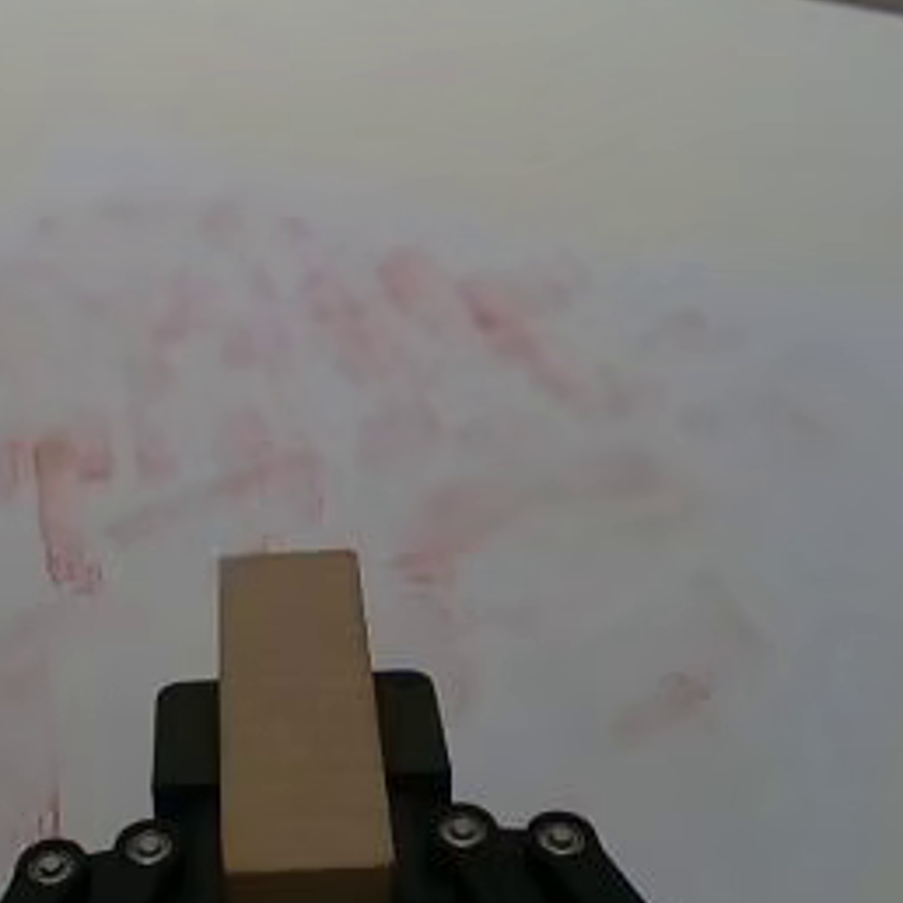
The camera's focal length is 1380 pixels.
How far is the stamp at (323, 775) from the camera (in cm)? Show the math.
Physical size ~ 1.9 cm
Edges: (218, 781), (386, 773)
Size in pixels = sqrt((386 - 218)**2 + (781 - 773)**2) = 168 px
Distance = focal length * physical size / size in pixels = 1380 * 1.9 / 168 = 15.6 cm
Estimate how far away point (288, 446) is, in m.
0.26
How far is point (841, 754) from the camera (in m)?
0.21
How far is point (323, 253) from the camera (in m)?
0.31
